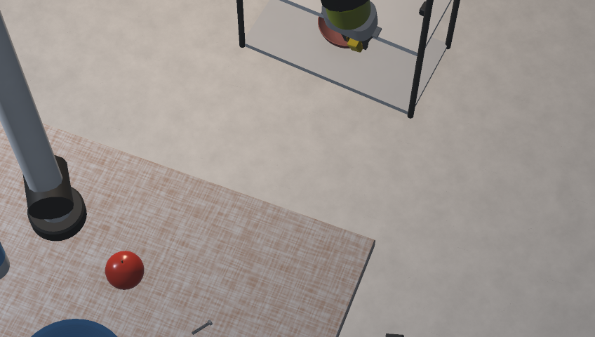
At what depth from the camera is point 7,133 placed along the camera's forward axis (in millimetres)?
1841

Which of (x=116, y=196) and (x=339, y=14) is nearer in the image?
(x=339, y=14)

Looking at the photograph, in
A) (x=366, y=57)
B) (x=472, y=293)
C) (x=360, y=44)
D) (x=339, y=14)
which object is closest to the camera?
(x=339, y=14)

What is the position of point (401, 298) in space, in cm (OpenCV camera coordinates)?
(26.9, 33.6, 300.2)

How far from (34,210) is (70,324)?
20.7 cm

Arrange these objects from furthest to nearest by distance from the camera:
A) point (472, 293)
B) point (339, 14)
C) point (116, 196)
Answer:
point (472, 293)
point (116, 196)
point (339, 14)

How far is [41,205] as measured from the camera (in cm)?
200.4

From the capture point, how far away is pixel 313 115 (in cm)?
327.8

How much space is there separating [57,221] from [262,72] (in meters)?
1.353

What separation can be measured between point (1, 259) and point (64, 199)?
0.160 meters

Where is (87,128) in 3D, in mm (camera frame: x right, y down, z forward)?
(-588, -113, 3253)

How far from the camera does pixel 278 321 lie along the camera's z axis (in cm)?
203.9

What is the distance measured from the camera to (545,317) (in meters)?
2.978

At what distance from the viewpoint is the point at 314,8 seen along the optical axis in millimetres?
3089

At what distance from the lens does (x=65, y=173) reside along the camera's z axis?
2.035m

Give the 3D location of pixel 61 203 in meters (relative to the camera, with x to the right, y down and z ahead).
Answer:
(-0.409, 0.060, 2.014)

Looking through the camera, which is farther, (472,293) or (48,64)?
(48,64)

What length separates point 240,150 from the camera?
10.563 ft

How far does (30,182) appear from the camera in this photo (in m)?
1.968

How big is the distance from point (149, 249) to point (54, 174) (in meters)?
0.240

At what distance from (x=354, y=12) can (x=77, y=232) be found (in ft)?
2.411

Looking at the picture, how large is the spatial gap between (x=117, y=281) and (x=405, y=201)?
1.279m
